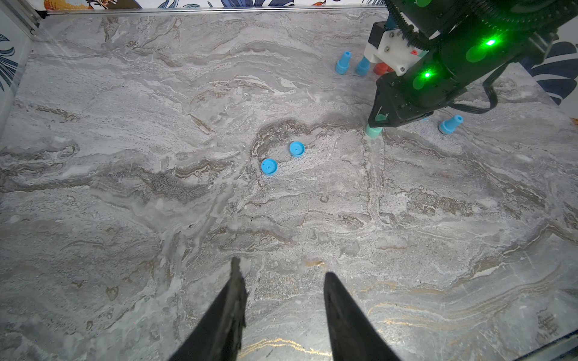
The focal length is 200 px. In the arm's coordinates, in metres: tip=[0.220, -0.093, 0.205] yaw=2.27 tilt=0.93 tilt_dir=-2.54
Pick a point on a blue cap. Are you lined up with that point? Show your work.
Blue cap: pixel (296, 149)
Going straight down, the gripper lands at: (266, 279)
Error right in the image ≈ 0.046 m
Error up in the image ≈ 0.188 m
Image right, in the arm's axes = (cos(yaw), sin(yaw)) = (cos(2.27), sin(2.27)) = (-0.644, 0.765)
Image up, in the arm's axes = (-sin(yaw), cos(yaw)) = (-0.765, -0.644)
Move = error right × image right + error up × image up = 0.046 × (-0.644, 0.765) + 0.188 × (-0.765, -0.644) = (-0.173, -0.086) m
Target = tip + move = (0.220, -0.093) + (-0.173, -0.086) = (0.047, -0.179) m
Length of the move = √((-0.173)² + (-0.086)²) = 0.193 m
Lined up (within 0.02 m)? 0.193 ≥ 0.02, so no
